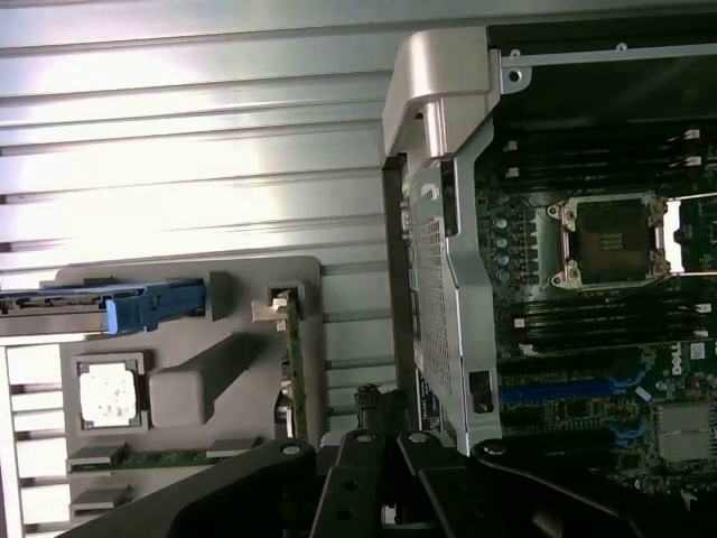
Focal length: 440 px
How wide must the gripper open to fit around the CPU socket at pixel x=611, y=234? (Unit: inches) Just about 3.2 in.
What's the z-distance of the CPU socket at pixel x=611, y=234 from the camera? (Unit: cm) About 35.1 cm from the camera.
